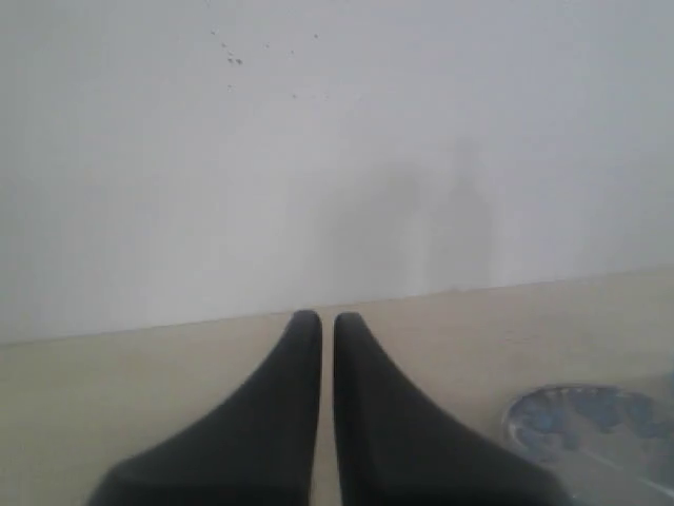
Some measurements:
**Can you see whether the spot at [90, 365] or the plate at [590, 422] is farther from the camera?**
the spot at [90, 365]

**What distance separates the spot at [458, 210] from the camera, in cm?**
70.4 cm

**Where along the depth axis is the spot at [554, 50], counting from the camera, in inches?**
25.6 in

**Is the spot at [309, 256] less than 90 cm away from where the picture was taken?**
yes

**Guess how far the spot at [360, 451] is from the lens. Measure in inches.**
2.4 in

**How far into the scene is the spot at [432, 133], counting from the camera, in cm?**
65.9 cm

